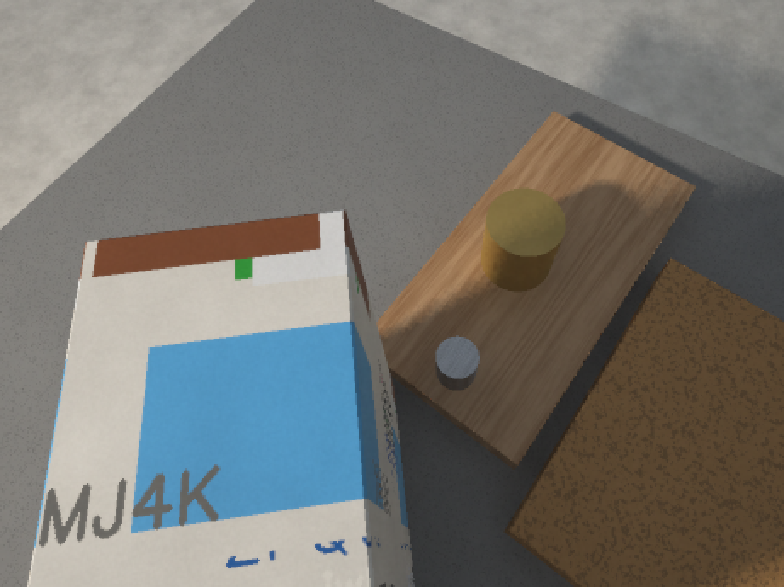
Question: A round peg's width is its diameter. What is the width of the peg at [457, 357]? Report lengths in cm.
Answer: 2.3

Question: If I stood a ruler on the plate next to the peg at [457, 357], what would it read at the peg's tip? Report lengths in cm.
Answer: 2.5

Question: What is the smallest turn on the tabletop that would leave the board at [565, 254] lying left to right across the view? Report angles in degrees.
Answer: 51

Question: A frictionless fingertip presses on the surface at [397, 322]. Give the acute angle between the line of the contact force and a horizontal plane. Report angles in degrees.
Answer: 90

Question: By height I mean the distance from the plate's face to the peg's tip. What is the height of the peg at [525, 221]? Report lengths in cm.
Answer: 4.8

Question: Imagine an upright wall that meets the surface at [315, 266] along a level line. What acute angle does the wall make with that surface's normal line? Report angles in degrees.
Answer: 0

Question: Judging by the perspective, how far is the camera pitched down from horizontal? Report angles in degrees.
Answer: 67

